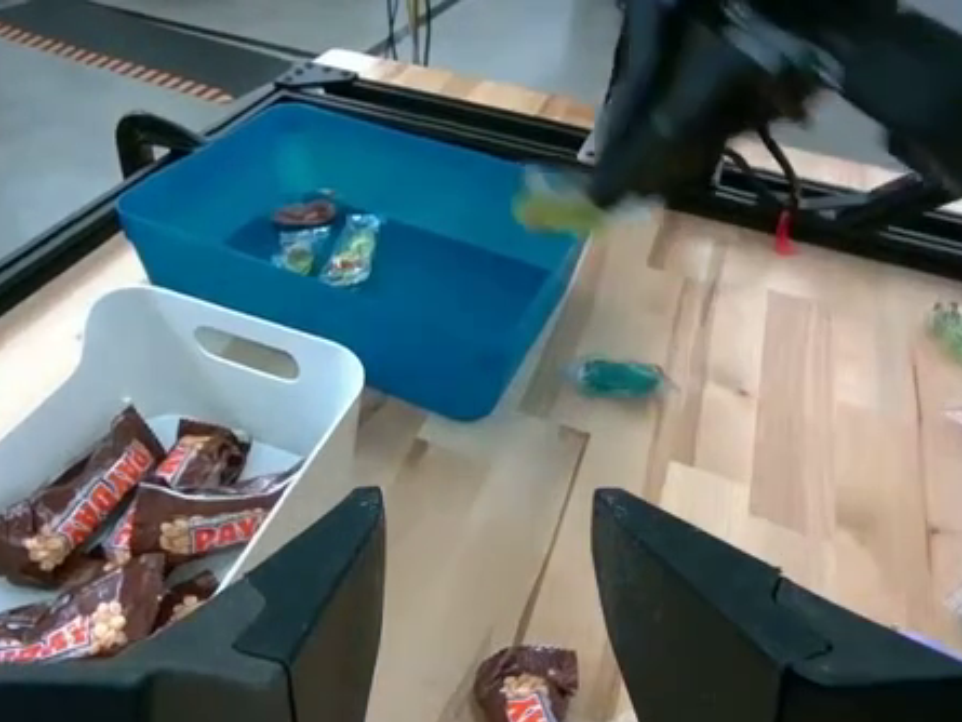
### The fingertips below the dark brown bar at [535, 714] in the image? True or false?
False

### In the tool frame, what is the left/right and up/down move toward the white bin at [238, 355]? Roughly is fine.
Left: 4 in, down: 2 in

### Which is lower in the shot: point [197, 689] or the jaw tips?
Point [197, 689]

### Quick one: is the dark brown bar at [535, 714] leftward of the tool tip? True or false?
False

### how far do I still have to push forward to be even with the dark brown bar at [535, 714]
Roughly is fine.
About 4 in

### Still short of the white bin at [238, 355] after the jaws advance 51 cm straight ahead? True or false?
False

